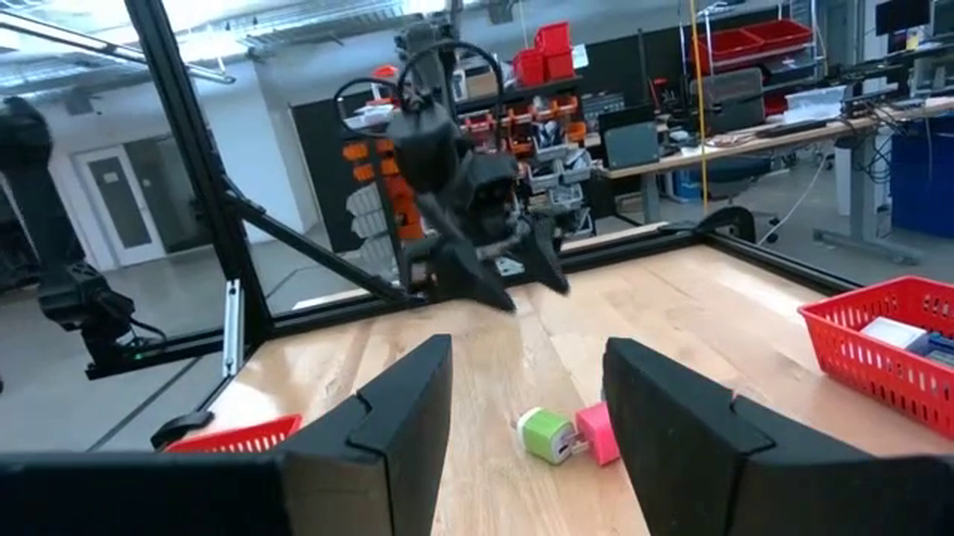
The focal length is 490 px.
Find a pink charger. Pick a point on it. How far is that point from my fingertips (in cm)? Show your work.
Where the fingertips would meet: at (526, 354), depth ≈ 10.9 cm
Pink charger: at (594, 426), depth ≈ 34.6 cm
Ahead = object depth − fingertip depth = 34.6 − 10.9 = 23.7 cm
Right of the fingertips ≈ 7.1 cm
Down from the fingertips ≈ 9.1 cm
Total distance = √(ahead² + right² + down²) = √(23.7² + 7.1² + 9.1²) = 26.4 cm
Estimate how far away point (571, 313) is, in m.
0.605
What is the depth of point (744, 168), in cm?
290.7
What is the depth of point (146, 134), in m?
4.161
